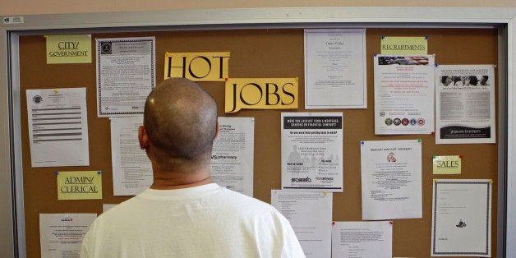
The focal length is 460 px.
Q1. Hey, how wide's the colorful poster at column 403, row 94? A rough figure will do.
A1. 0.2 m

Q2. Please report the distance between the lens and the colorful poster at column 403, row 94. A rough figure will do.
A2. 1.7 m

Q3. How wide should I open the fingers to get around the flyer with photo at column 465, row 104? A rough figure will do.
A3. 0.2 m

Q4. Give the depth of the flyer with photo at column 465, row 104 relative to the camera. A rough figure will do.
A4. 1.7 m

